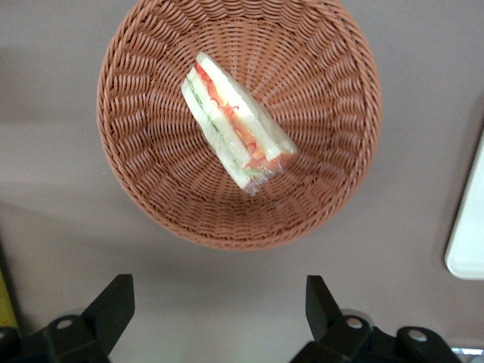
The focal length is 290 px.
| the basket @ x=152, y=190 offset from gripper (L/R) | 0.096 m to the left. |
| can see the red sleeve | No. |
